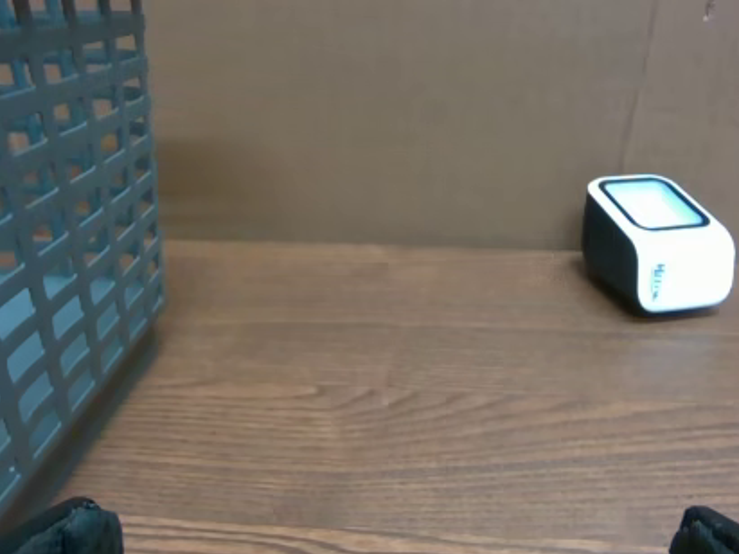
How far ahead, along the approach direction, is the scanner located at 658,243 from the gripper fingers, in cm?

37.1 cm

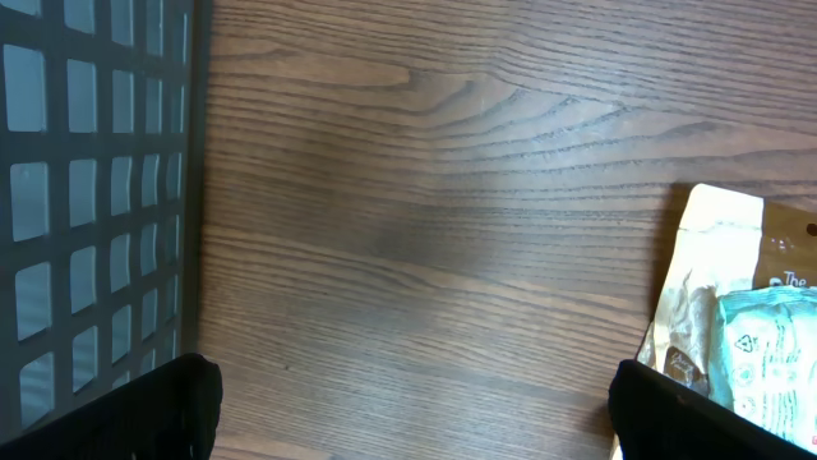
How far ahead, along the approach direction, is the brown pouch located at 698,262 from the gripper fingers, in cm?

13.5 cm

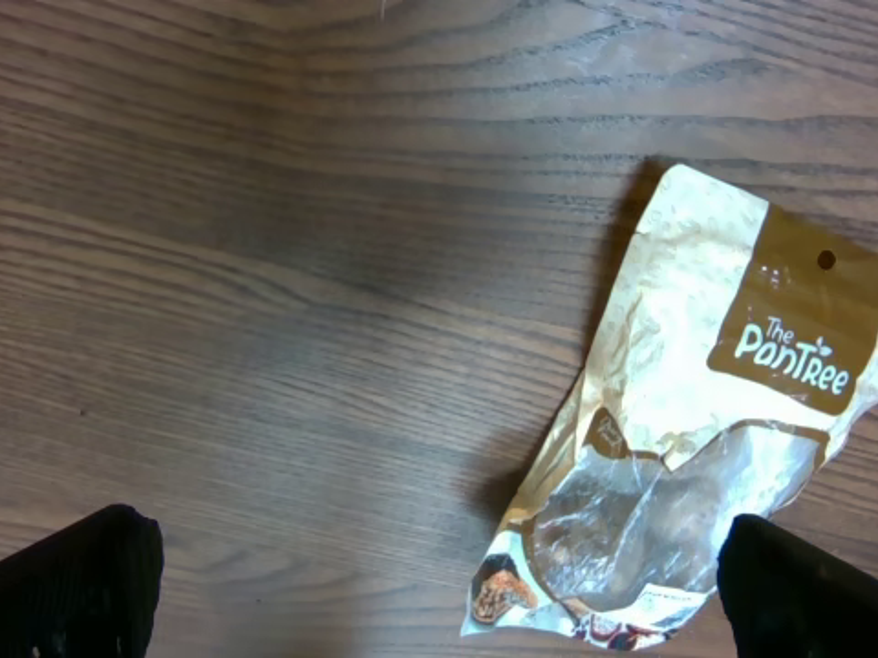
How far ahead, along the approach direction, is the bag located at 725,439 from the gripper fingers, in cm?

13.4 cm

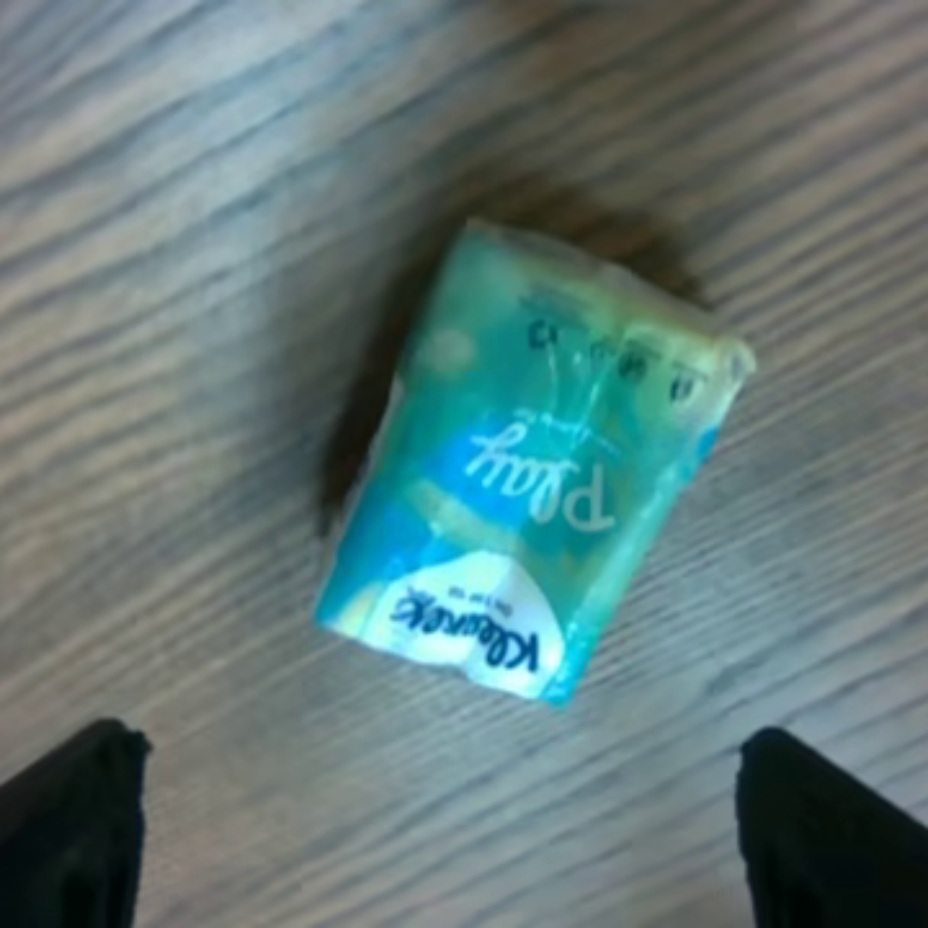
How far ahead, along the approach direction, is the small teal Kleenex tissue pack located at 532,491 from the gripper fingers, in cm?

4.9 cm

